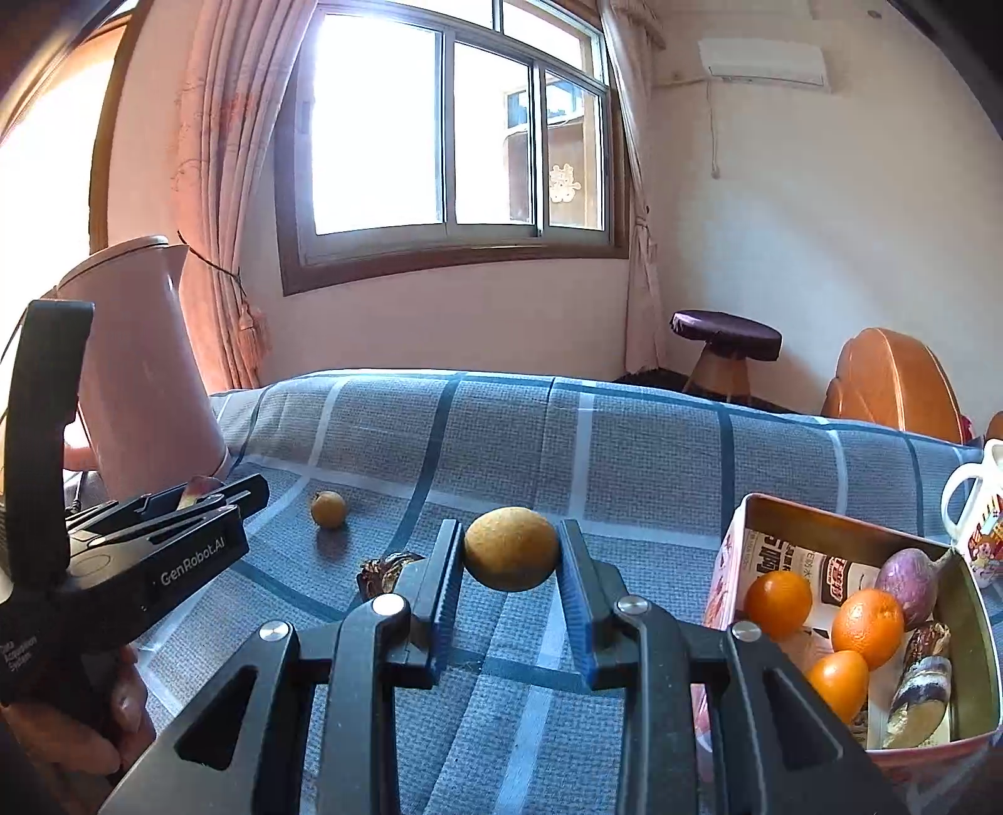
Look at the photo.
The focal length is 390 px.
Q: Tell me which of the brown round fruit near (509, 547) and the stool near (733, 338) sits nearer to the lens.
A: the brown round fruit
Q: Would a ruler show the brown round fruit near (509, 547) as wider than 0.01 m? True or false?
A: true
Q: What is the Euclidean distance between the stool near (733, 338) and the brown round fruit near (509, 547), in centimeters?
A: approx. 184.5 cm
